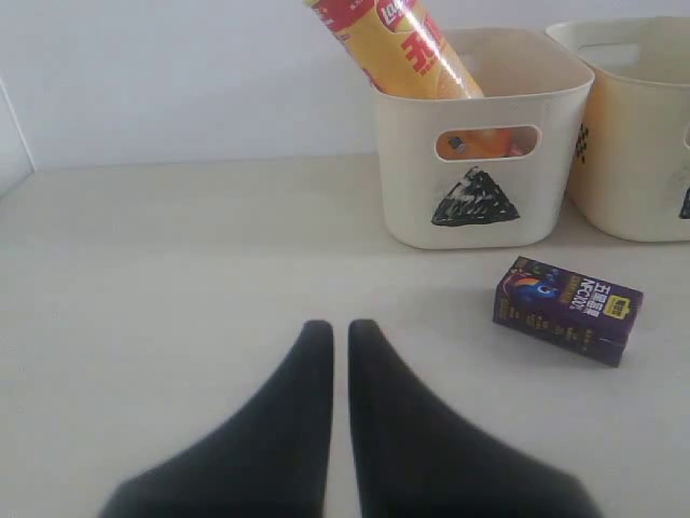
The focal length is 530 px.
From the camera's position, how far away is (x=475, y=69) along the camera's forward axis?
628 millimetres

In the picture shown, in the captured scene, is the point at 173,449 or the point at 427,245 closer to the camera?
the point at 173,449

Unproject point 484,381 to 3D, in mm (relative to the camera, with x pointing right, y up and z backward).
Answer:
(95, -97, -355)

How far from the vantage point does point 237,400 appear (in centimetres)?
35.8

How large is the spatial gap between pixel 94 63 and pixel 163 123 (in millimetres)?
103

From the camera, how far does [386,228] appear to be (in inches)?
21.00

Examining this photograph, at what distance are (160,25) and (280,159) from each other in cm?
21.0

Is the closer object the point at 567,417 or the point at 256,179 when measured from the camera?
the point at 567,417

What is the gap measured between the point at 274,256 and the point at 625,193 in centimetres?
31.6

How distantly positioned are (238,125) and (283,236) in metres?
0.223

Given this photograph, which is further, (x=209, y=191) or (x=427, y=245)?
(x=209, y=191)

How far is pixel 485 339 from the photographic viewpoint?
1.273 ft

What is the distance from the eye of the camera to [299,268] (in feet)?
1.591

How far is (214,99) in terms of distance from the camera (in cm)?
67.2

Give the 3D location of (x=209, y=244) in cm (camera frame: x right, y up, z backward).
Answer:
(-13.4, -0.9, -53.4)

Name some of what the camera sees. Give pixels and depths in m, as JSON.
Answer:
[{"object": "leaning yellow-orange tube", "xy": [404, 49], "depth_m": 0.421}, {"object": "triangle bin", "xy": [410, 162], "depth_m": 0.437}, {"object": "dark purple carton", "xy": [568, 309], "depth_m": 0.359}]

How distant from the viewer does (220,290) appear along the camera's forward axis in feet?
1.527

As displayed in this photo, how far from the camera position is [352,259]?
49.0cm
